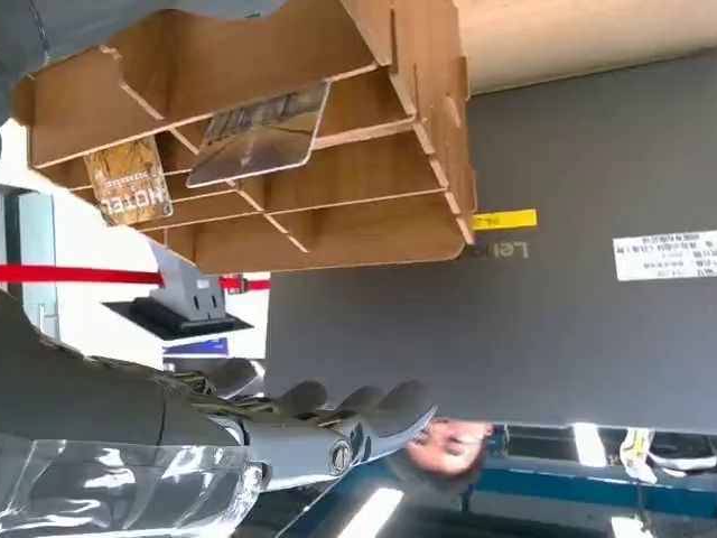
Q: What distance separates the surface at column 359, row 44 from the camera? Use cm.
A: 16.9 centimeters.
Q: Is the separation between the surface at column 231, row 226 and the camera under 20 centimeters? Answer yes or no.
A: No.
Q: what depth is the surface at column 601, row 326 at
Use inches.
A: 13.1 inches.
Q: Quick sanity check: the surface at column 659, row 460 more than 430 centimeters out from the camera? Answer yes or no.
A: No.
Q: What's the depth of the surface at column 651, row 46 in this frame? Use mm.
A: 343 millimeters.
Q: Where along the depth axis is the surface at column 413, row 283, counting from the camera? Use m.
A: 0.379 meters.
